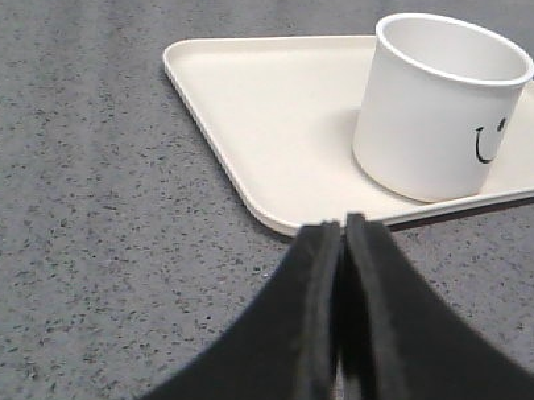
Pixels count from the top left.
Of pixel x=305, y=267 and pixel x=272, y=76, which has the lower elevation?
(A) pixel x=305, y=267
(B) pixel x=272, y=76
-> B
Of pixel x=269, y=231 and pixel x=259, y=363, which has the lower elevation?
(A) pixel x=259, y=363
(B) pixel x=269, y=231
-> B
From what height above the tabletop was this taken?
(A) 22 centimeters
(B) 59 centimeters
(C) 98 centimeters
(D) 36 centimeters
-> A
